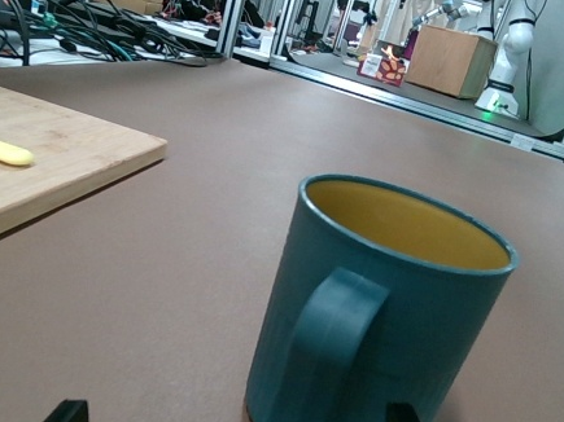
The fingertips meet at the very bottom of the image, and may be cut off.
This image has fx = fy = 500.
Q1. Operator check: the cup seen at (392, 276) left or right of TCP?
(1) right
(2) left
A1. (1) right

